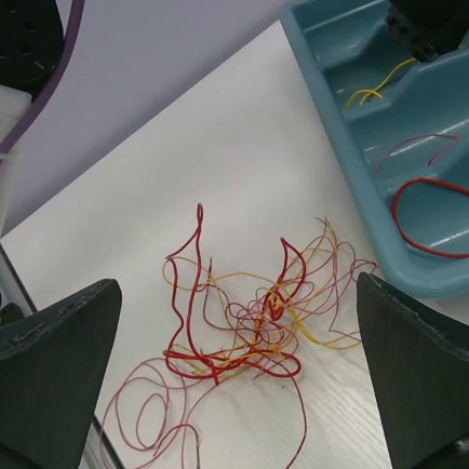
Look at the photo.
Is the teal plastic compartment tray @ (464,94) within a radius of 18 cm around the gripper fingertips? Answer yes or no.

no

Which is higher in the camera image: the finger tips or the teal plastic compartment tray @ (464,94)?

the teal plastic compartment tray @ (464,94)

